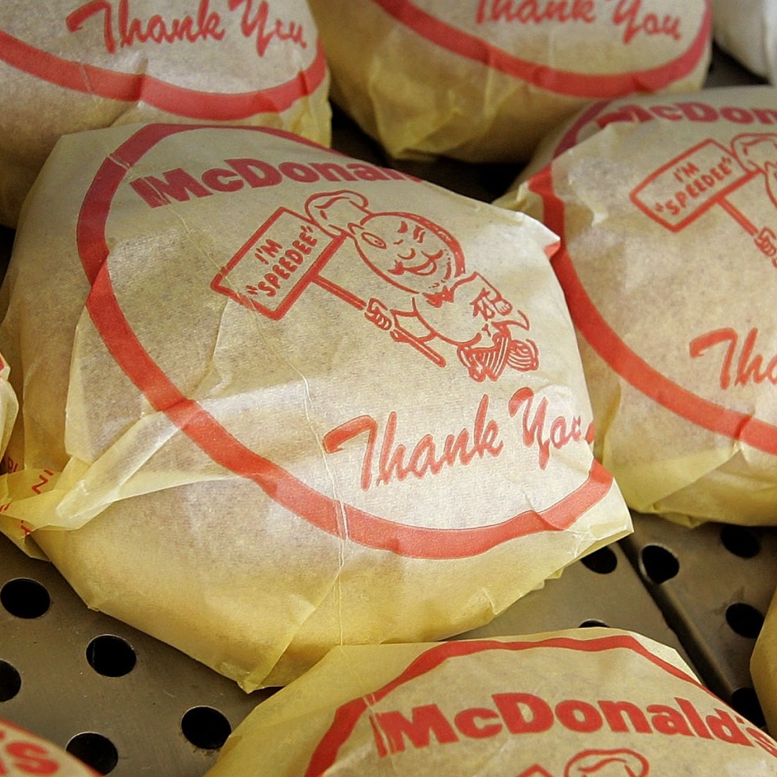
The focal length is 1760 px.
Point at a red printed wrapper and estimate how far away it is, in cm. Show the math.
Position in the image: (288, 401)
Edge pixels: (13, 281), (625, 531)
Apparent size = √((625 - 13)² + (531 - 281)²) = 661 px
True size ≈ 10.5 cm
Distance from the camera = focal length · true size / apparent size = 1760 · 10.5 / 661 = 28.0 cm
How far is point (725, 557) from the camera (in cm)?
33.9
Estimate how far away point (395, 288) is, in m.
0.29
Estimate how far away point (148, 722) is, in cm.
28.2
